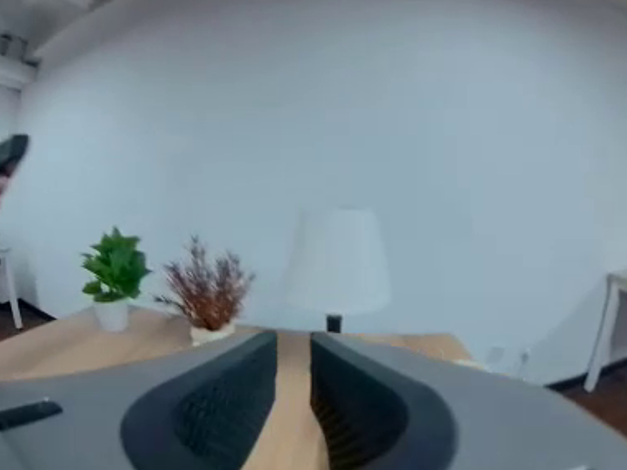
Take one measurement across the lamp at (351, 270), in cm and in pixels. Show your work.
Real span ≈ 18.6 cm
Edges: (286, 270), (388, 270)
Span in pixels = 388 − 286 = 102 px
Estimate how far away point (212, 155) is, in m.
1.171
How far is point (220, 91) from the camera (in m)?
1.167
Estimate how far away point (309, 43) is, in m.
1.072
